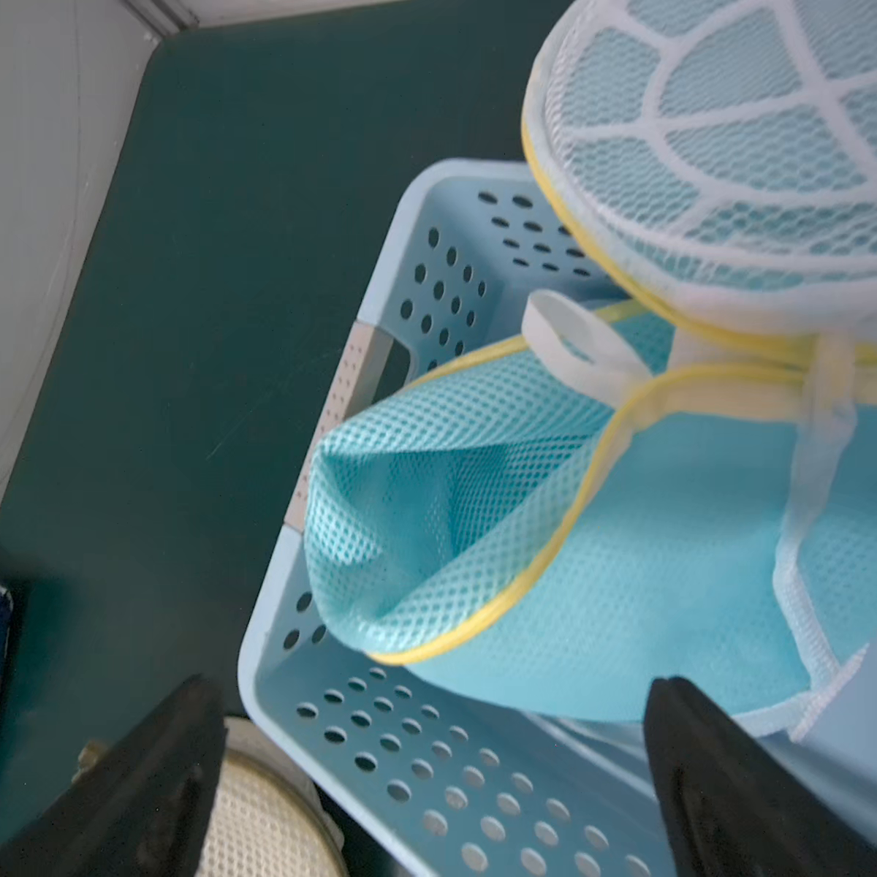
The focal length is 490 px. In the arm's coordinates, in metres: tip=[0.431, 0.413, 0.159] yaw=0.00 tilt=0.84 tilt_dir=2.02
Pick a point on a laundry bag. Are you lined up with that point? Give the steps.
Laundry bag: at (642, 558)
Spot straight below the gripper: (572, 633)
Error right in the image ≈ 0.036 m
Error up in the image ≈ 0.027 m
Image right, in the arm's axes = (cos(yaw), sin(yaw)) = (cos(0.00), sin(0.00)) = (1.000, 0.000)
Image up, in the arm's axes = (-sin(yaw), cos(yaw)) = (0.000, 1.000)
Move = error right × image right + error up × image up = 0.036 × (1.000, 0.000) + 0.027 × (0.000, 1.000) = (0.036, 0.027) m
Goal = tip + move = (0.431, 0.413) + (0.036, 0.027) = (0.467, 0.440) m
Distance to move = √(0.036² + 0.027²) = 0.045 m
Lined up (within 0.02 m)? 0.045 ≥ 0.02, so no
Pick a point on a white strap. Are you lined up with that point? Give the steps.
White strap: at (603, 370)
Spot straight below the gripper: (572, 633)
Error right in the image ≈ 0.034 m
Error up in the image ≈ 0.069 m
Image right, in the arm's axes = (cos(yaw), sin(yaw)) = (cos(0.00), sin(0.00)) = (1.000, 0.000)
Image up, in the arm's axes = (-sin(yaw), cos(yaw)) = (0.000, 1.000)
Move = error right × image right + error up × image up = 0.034 × (1.000, 0.000) + 0.069 × (0.000, 1.000) = (0.034, 0.069) m
Goal = tip + move = (0.431, 0.413) + (0.034, 0.069) = (0.465, 0.482) m
Distance to move = √(0.034² + 0.069²) = 0.077 m
Lined up (within 0.02 m)? 0.077 ≥ 0.02, so no
